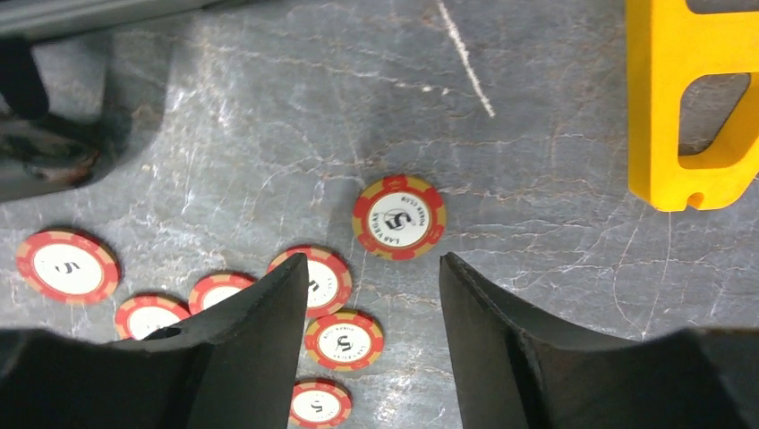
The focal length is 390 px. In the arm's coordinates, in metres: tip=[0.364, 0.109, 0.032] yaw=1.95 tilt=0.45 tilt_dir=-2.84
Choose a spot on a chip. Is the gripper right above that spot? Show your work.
Chip: at (399, 210)
Where the gripper would land: (372, 234)
Gap right in the image ≈ 0.012 m
Gap up in the image ≈ 0.011 m
Image right, in the arm's axes = (cos(yaw), sin(yaw)) = (cos(1.95), sin(1.95)) = (-0.370, 0.929)
Image up, in the arm's axes = (-sin(yaw), cos(yaw)) = (-0.929, -0.370)
Move = gap right × image right + gap up × image up = 0.012 × (-0.370, 0.929) + 0.011 × (-0.929, -0.370) = (-0.015, 0.007) m
Target = tip + move = (0.364, 0.109) + (-0.015, 0.007) = (0.349, 0.116) m
Distance to move = √((-0.015)² + 0.007²) = 0.017 m
Lined up (within 0.02 m)? 0.017 < 0.02, so yes
